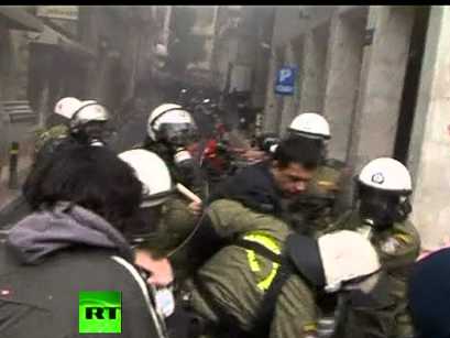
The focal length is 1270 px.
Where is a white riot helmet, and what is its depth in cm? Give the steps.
Location: (336, 260)
Opposite edges: (287, 250), (380, 269)
Span in the image = sqrt((380 - 287)^2 + (269 - 250)^2) = 95 px
Real span ≈ 34.4 cm
Depth = focal length * real span / span in the image = 1270 * 34.4 / 95 = 459.9 cm
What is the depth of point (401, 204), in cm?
594.0
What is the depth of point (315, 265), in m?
4.661
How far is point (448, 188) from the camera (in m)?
5.671
